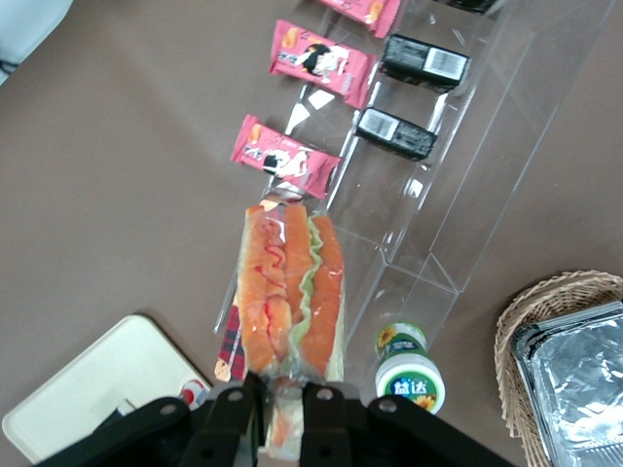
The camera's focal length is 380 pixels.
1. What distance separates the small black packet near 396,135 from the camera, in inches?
Close to 13.5 inches.
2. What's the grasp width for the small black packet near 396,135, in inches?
Probably around 1.2 inches.
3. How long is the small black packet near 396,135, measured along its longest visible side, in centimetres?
Approximately 7.1 centimetres.
